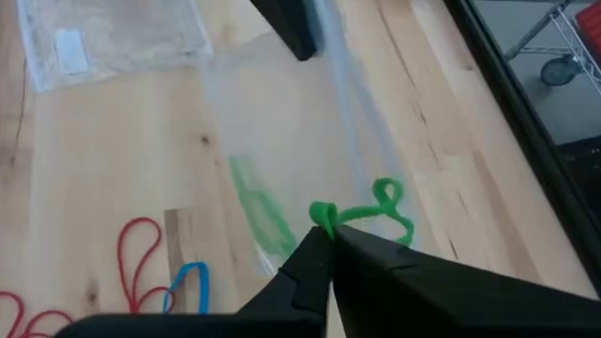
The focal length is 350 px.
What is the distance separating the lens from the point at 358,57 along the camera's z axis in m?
0.383

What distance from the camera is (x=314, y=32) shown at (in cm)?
12.4

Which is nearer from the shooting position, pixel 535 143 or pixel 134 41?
pixel 134 41

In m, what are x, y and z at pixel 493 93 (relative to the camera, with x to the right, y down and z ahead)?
(0.218, -0.085, 0.403)

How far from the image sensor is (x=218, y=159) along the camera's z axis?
0.294 meters

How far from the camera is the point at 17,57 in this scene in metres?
0.294

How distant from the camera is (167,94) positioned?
1.018ft

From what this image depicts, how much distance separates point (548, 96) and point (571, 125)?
0.502ft

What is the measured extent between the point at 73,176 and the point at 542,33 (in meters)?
1.574

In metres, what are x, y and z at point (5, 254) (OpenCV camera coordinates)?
(-0.197, 0.057, 0.229)

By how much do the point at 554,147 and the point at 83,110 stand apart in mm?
440

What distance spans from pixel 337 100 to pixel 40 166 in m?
0.256

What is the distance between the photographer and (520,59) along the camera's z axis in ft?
5.210

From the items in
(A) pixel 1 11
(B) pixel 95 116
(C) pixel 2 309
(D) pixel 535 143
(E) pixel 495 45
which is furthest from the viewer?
(E) pixel 495 45

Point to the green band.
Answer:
[322,214]

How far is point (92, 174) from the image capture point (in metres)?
0.265

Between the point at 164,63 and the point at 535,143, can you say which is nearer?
the point at 164,63

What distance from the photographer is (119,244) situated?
0.810 feet
